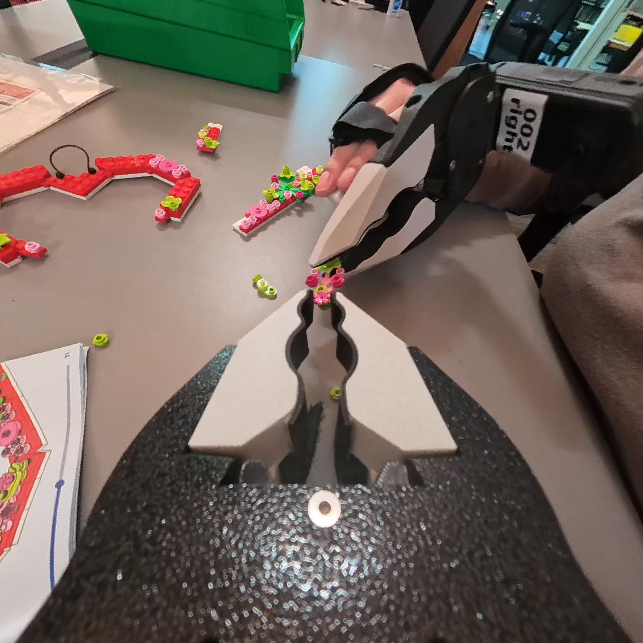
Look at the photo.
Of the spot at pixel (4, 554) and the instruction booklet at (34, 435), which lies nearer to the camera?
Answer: The spot at pixel (4, 554) is nearer the lens.
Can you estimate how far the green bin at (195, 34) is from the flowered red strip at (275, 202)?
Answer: My estimate is 31.6 centimetres.
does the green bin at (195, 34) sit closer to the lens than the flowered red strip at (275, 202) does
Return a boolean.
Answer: false
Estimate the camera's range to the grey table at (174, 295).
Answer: I'd say 19.0 centimetres.
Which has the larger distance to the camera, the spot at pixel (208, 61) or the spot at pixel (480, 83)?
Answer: The spot at pixel (208, 61), it's more distant.
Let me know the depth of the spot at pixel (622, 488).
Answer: Estimated at 16.7 centimetres.
